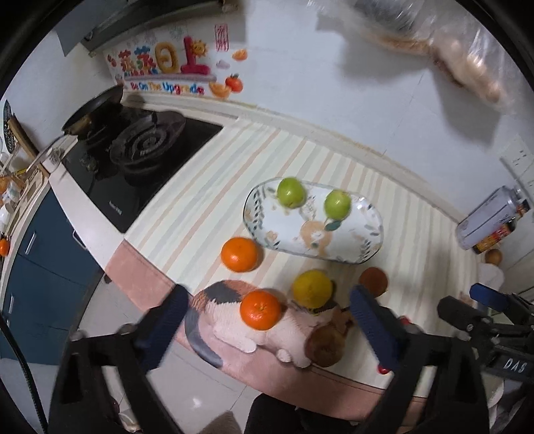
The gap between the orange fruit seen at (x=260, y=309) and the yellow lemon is 2.3 centimeters.
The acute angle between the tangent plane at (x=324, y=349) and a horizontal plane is 7°.
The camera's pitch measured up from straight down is 29°.
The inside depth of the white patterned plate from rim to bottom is 1.9 centimeters.
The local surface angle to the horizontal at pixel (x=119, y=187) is 0°.
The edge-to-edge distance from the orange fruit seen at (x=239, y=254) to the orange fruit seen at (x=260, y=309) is 3.7 centimeters.
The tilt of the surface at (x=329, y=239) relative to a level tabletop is 3°.
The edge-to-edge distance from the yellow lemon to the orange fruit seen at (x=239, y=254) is 6.7 centimeters.
